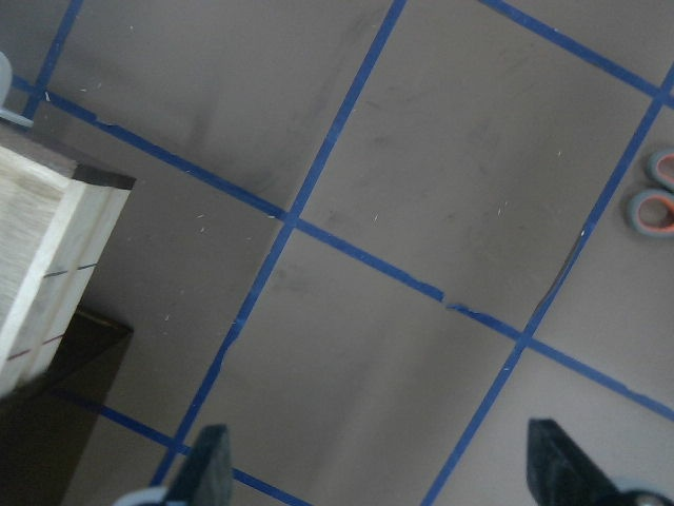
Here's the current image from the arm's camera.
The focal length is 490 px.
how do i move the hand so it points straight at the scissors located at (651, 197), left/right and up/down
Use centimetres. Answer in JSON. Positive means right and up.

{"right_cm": 25.6, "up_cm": 7.9}

